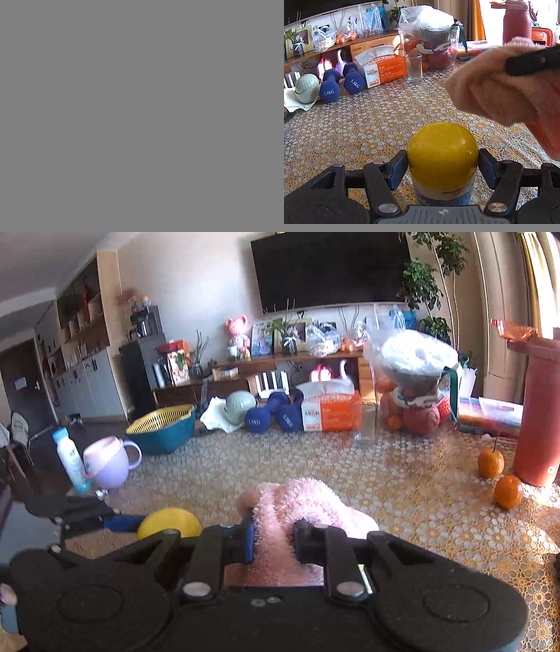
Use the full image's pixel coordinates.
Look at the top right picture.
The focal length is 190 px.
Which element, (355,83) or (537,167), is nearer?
(537,167)

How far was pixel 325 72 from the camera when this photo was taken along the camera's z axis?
0.57m

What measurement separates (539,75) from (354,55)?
165.8 centimetres

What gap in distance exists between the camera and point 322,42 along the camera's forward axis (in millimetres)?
1372

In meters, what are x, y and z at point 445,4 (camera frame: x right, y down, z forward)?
(0.205, -1.027, 1.564)

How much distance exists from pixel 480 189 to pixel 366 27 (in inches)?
70.87

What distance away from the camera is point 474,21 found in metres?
1.47

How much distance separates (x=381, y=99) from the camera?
0.47m

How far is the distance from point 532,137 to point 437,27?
0.42 m

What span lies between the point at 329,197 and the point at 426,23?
0.53 metres

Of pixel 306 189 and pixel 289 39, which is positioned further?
pixel 289 39

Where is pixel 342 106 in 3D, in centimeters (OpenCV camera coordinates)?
(-21.0, -1.5, 46.0)

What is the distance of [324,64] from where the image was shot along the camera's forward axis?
1.52 metres

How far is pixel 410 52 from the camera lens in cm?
61.5

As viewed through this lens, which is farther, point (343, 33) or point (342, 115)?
point (343, 33)

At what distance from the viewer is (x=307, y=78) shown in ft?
1.54

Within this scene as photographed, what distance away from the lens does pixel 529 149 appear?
0.855ft
